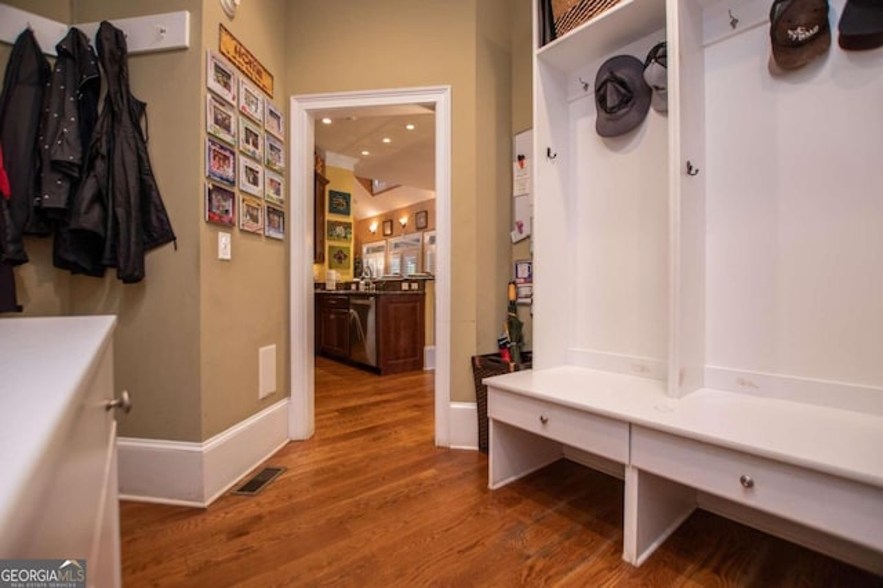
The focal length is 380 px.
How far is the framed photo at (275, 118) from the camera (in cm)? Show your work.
Edge pixels: (266, 100), (282, 139)
True span ≈ 24.2 cm
Span in pixels = sqrt((282 - 266)^2 + (139 - 100)^2) = 42 px
Depth = focal length * true span / span in pixels = 380 * 24.2 / 42 = 219.0 cm
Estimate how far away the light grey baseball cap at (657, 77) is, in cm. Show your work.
Edge pixels: (658, 42), (660, 113)
True span ≈ 29.4 cm
Span in pixels = sqrt((660 - 658)^2 + (113 - 42)^2) = 71 px
Depth = focal length * true span / span in pixels = 380 * 29.4 / 71 = 157.4 cm
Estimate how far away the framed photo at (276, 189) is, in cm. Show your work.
Edge pixels: (274, 172), (274, 203)
True span ≈ 18.3 cm
Span in pixels = 203 - 172 = 31 px
Depth = focal length * true span / span in pixels = 380 * 18.3 / 31 = 224.3 cm
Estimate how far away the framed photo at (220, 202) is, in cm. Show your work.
Edge pixels: (220, 186), (220, 226)
True span ≈ 18.7 cm
Span in pixels = 226 - 186 = 40 px
Depth = focal length * true span / span in pixels = 380 * 18.7 / 40 = 177.7 cm
